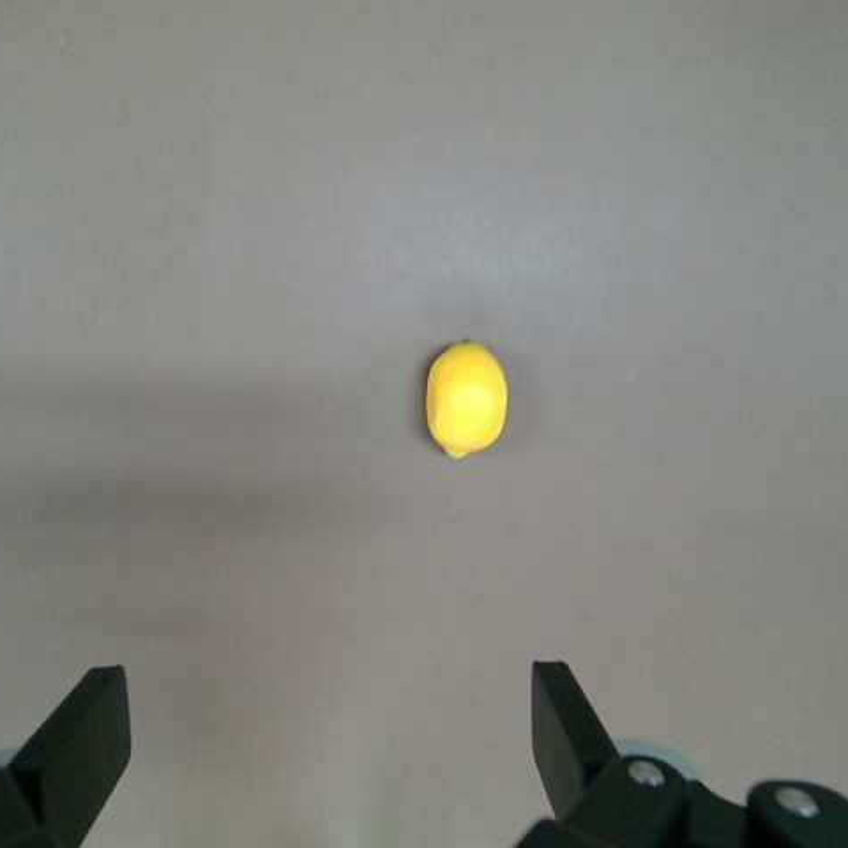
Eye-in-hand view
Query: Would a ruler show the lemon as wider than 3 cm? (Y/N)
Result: Y.
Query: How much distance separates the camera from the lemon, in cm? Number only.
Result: 50.8
